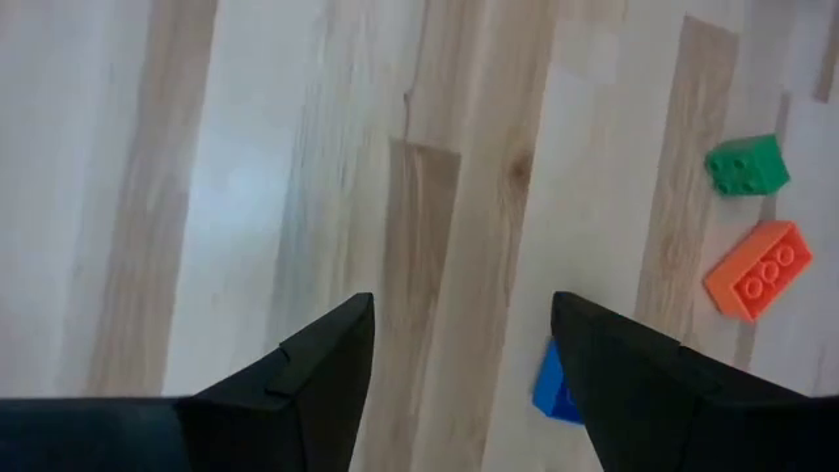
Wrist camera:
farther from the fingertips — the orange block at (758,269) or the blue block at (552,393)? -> the orange block
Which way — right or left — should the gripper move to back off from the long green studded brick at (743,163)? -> left
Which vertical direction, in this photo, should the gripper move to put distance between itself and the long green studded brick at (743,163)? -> down
